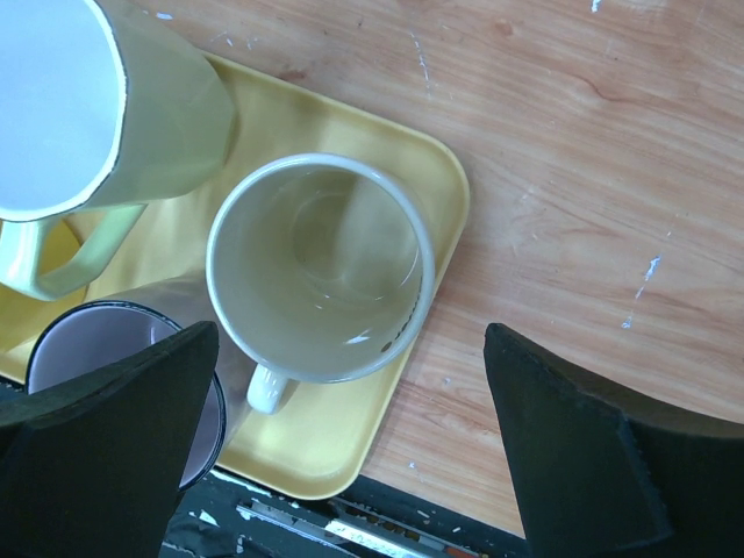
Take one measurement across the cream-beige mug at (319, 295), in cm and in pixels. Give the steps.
True size ≈ 8.0 cm
Opposite edges: (319, 155), (319, 383)
Size in the image = 383 − 155 = 228 px
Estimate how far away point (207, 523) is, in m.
0.297
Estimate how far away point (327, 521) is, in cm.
28.8
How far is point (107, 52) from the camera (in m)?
0.140
